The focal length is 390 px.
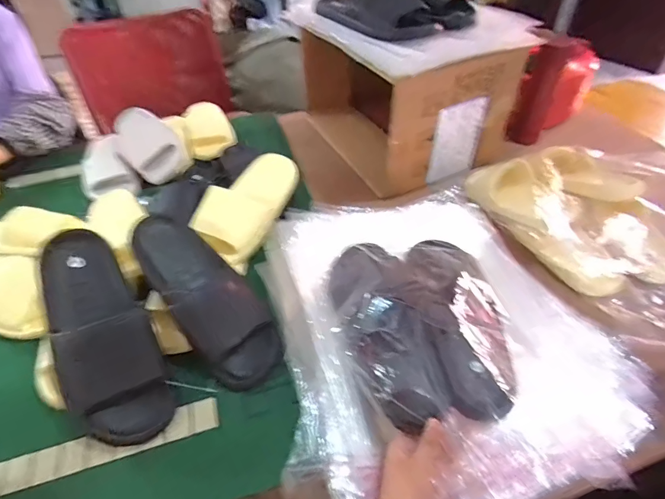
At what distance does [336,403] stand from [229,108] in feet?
3.442

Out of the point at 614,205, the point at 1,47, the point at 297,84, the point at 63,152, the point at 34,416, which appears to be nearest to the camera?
the point at 34,416

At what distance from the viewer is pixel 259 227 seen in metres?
0.629

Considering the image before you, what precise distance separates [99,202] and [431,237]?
59.1 cm

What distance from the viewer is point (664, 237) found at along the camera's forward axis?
0.600m

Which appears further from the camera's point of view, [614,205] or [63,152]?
[63,152]

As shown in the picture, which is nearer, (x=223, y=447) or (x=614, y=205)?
(x=223, y=447)

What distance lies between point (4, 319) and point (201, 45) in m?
0.910

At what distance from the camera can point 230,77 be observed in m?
1.196

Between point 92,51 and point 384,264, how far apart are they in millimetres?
1054

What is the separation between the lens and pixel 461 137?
2.363ft

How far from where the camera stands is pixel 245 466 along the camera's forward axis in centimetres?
46.2

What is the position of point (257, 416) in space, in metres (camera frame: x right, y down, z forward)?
(-0.094, 0.209, 0.484)

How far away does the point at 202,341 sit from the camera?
51.0 cm

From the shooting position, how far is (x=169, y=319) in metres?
0.527

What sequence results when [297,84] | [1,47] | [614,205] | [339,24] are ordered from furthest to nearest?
[297,84] → [1,47] → [339,24] → [614,205]

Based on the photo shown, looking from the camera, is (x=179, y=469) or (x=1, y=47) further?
(x=1, y=47)

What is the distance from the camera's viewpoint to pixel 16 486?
0.435m

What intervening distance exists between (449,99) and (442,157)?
111 millimetres

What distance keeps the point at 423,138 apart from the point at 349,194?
0.204 metres

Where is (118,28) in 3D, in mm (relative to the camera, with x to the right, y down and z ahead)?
(-581, -602, 1051)

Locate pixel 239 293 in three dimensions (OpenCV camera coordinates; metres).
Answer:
(-0.130, 0.061, 0.537)

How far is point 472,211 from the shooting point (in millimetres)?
635
